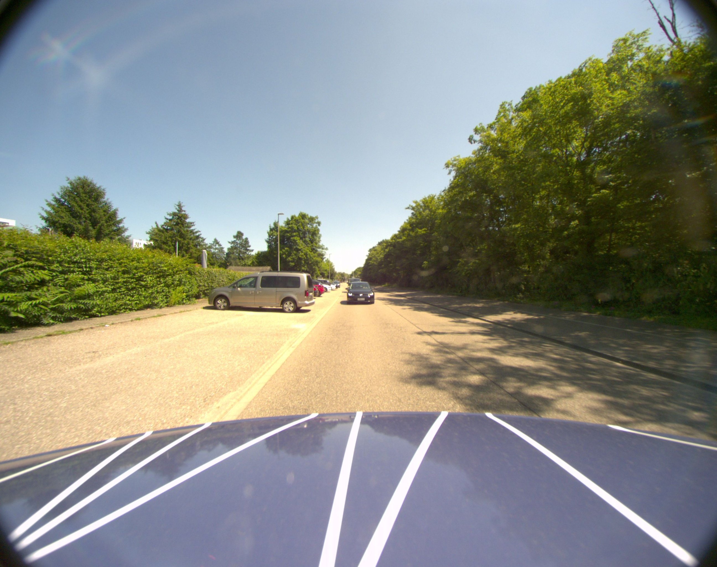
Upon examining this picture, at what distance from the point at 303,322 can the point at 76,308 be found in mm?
6624

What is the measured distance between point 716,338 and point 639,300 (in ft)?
12.7

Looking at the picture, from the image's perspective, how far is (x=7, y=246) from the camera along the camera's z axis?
6.27 metres

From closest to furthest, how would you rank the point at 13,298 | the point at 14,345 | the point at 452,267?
the point at 14,345, the point at 13,298, the point at 452,267

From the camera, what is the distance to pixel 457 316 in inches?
462

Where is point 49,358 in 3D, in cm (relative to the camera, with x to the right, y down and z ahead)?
(-595, 138, 482)

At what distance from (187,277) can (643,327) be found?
718 inches

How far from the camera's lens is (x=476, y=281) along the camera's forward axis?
71.9ft

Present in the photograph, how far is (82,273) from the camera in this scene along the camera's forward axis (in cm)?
769

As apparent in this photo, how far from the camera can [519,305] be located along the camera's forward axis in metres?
14.0

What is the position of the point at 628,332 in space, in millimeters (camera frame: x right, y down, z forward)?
(7799, 1327, 7316)

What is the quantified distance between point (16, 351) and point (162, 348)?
256cm

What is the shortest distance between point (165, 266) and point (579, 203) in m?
19.7

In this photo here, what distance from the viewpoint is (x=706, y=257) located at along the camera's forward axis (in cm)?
870

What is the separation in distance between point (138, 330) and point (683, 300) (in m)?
16.2

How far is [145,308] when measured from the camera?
10221mm

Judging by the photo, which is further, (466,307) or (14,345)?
(466,307)

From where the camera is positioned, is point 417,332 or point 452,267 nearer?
point 417,332

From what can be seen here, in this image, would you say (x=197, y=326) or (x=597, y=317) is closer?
(x=197, y=326)

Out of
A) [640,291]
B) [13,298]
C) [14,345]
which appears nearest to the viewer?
[14,345]

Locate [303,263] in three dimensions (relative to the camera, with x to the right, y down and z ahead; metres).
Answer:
(-10.36, -4.07, 46.21)

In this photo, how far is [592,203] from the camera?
10.5m

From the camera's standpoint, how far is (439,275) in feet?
98.1
